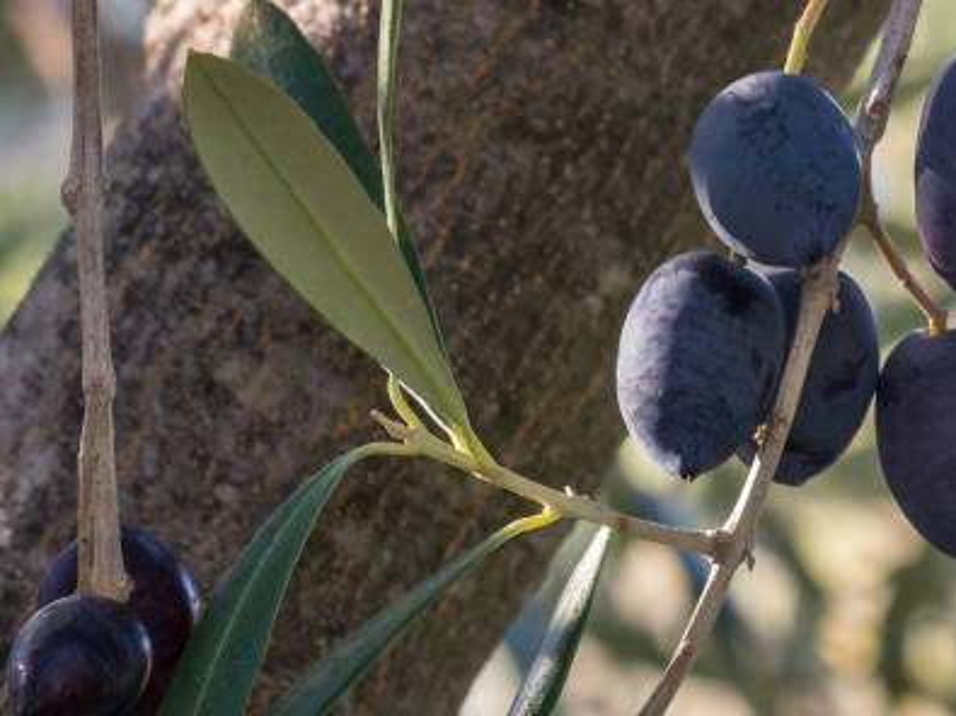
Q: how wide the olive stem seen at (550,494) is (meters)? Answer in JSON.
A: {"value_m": 0.002}
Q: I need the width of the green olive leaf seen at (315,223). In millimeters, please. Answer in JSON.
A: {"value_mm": 11}
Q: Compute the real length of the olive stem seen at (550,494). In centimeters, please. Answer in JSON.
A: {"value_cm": 3.6}
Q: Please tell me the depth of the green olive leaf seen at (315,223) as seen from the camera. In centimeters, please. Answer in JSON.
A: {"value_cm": 24.9}
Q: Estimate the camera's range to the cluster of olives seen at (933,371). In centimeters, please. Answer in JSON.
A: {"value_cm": 26.2}
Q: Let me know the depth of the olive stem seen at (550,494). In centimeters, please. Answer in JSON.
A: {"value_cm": 24.6}
